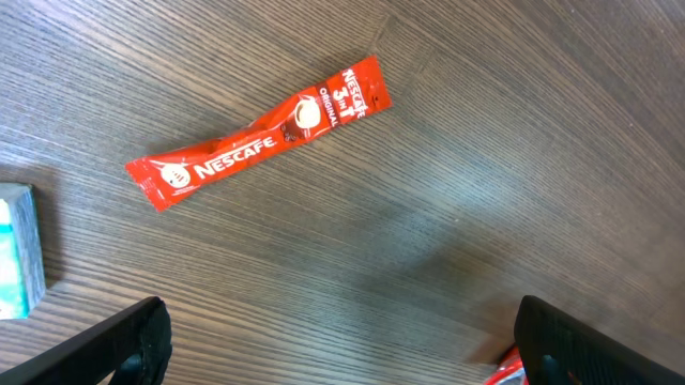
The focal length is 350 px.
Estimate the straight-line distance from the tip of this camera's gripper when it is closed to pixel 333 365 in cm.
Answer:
24.1

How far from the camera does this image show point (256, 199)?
0.749ft

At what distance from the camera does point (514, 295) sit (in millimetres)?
333

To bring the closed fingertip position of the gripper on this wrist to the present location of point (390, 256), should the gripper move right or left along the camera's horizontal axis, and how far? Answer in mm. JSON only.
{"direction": "right", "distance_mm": 38}

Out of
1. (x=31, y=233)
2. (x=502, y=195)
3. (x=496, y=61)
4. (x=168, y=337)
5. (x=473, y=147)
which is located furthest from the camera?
(x=502, y=195)

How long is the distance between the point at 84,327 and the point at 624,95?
437mm

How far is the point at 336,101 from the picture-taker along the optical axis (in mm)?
205

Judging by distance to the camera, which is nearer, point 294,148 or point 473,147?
point 294,148

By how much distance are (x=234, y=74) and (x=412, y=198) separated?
148 mm

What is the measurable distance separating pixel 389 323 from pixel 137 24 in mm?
279

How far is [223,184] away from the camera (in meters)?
0.219

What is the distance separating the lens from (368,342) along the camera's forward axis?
12.02 inches

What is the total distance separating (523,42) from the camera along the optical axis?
0.774 ft

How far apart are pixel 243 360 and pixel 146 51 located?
23.1 cm

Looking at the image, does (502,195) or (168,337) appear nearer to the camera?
(168,337)

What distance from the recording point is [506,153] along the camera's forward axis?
0.877ft

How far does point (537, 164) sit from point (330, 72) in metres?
0.186

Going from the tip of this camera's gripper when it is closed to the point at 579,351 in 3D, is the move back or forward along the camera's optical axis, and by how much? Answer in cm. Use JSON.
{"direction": "back", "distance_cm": 2.5}

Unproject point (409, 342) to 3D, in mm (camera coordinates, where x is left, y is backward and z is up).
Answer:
(-61, -319, -138)

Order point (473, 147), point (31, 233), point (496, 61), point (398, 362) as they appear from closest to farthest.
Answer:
point (31, 233) < point (496, 61) < point (473, 147) < point (398, 362)

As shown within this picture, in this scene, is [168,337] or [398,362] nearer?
[168,337]

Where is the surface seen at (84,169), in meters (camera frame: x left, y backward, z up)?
(0.147, -0.194, 0.014)

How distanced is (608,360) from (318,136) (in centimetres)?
17.9

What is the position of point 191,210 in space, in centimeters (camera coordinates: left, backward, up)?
(9.6, -22.0, -1.1)

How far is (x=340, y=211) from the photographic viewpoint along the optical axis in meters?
0.248

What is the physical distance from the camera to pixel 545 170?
0.284 metres

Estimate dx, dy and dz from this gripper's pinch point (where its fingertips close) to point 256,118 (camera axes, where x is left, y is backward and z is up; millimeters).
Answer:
(51, -114, 79)
